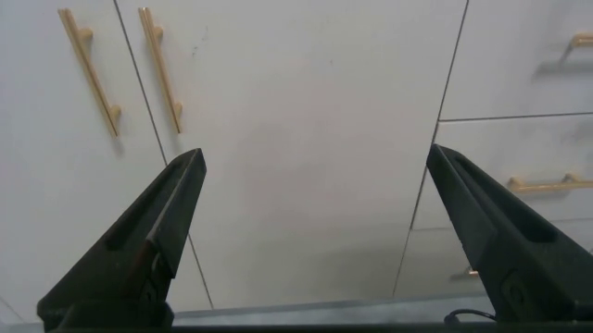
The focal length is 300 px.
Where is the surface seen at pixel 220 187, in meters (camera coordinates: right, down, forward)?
(-0.120, 0.027, 0.474)

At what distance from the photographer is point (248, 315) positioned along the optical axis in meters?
0.785

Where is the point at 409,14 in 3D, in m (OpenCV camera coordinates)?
(0.127, -0.177, 0.341)

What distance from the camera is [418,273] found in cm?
64.1

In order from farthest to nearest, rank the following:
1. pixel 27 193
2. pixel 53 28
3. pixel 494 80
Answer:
pixel 27 193, pixel 494 80, pixel 53 28

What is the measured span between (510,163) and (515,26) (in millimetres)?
215

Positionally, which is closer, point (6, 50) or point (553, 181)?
point (6, 50)

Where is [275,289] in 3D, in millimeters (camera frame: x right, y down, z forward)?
(-47, 259, 651)

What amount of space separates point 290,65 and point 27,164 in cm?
40.8

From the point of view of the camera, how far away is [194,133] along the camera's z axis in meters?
0.413

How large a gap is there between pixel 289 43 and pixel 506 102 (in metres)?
0.309

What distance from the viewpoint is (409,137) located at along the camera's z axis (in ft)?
1.438

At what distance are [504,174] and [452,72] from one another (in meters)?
0.219

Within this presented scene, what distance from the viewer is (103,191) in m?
0.467

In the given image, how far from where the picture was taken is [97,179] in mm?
454

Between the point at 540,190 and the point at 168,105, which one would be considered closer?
the point at 168,105

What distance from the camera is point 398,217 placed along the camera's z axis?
21.12 inches

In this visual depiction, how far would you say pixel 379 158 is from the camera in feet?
1.501

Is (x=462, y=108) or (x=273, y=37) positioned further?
(x=462, y=108)

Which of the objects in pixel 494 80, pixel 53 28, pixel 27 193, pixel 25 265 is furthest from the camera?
pixel 25 265

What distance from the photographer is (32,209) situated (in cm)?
48.3

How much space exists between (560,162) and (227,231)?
0.565 metres

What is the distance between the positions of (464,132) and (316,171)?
0.733 ft
